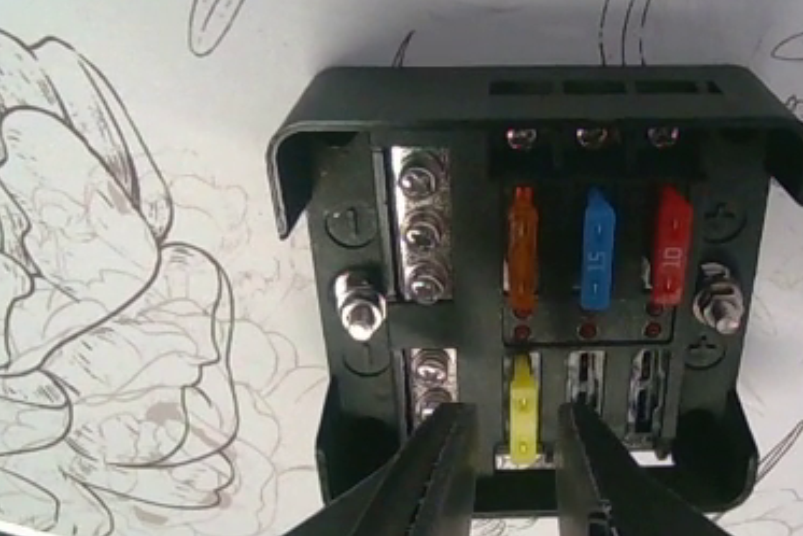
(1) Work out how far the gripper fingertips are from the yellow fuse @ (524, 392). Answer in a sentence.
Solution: Measured from the fingertips, the yellow fuse @ (524, 392) is 0.7 inches away.
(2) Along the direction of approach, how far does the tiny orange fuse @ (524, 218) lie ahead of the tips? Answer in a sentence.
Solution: In the pointing direction, the distance still to close between the jaws and the tiny orange fuse @ (524, 218) is 0.9 inches.
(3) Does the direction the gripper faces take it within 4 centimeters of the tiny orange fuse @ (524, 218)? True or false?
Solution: true
